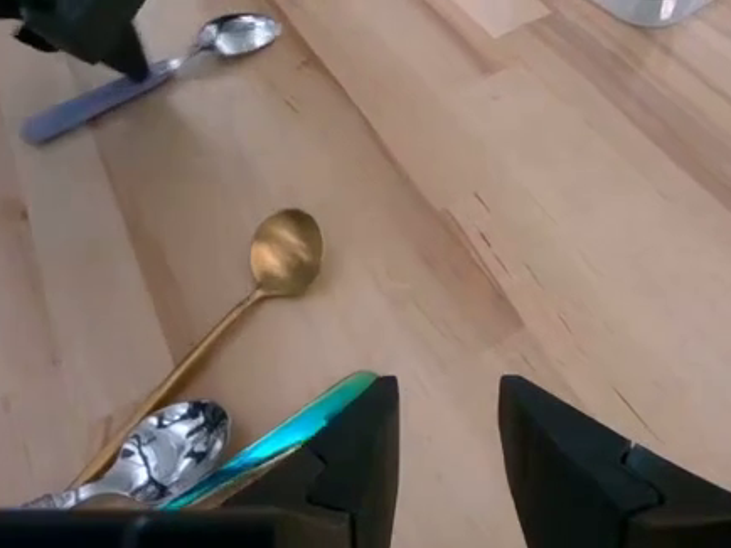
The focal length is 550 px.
**In the photo, compared with the silver spoon at (238, 34), is the gold spoon at (287, 240) down or up?**
down

**The gripper won't move. Which way, right or left in this image, does the gold spoon at (287, 240) have to travel to get in line with it?**
right

**Can you tell me which way the gripper should slide sideways to avoid the silver spoon at (238, 34)?**
right

